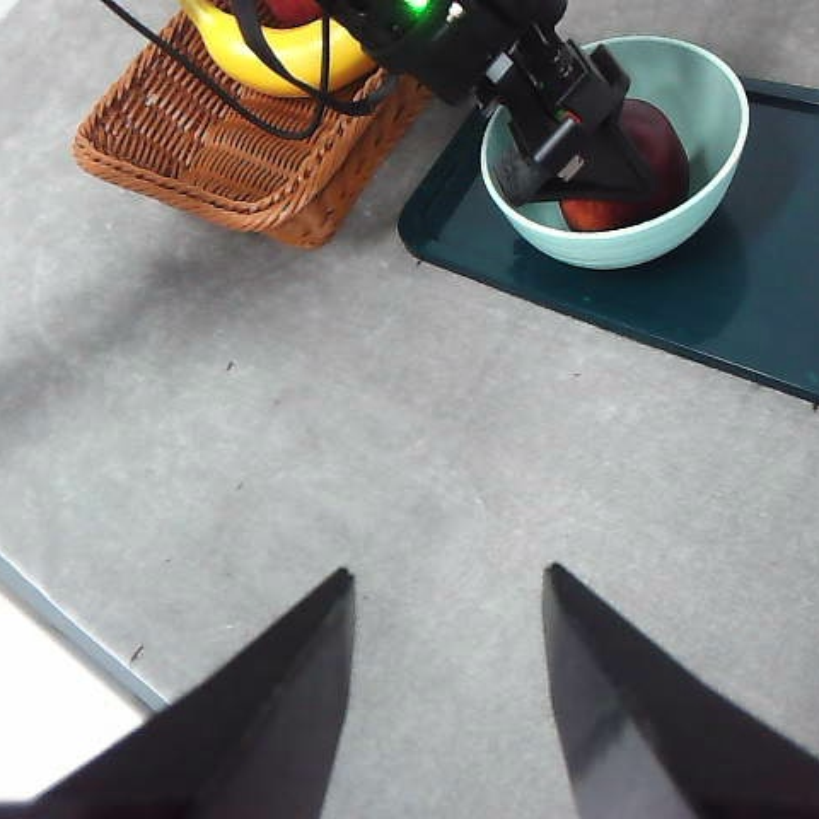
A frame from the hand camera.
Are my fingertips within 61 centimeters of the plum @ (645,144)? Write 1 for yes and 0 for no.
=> 1
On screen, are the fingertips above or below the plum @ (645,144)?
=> below
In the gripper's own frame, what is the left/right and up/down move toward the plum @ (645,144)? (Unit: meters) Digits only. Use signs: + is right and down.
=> [0.088, -0.057]
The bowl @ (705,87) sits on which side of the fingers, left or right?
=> right
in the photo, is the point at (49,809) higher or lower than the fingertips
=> lower
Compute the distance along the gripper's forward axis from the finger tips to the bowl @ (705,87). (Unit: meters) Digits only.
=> 0.282
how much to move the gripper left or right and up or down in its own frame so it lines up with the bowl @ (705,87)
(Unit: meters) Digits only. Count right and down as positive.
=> [0.120, -0.081]
